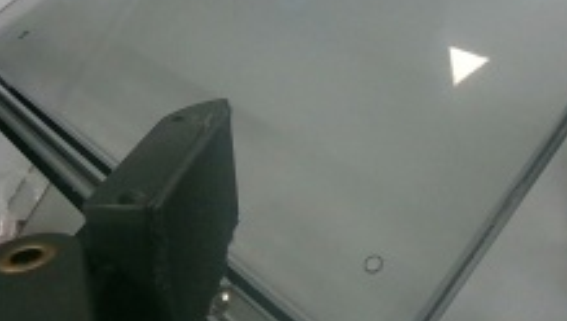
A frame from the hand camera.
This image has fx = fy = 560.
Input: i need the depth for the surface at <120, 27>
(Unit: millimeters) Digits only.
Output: 224
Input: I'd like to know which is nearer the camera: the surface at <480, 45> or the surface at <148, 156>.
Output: surface at <148, 156>
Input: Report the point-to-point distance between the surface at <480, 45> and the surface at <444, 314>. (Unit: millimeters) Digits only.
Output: 63
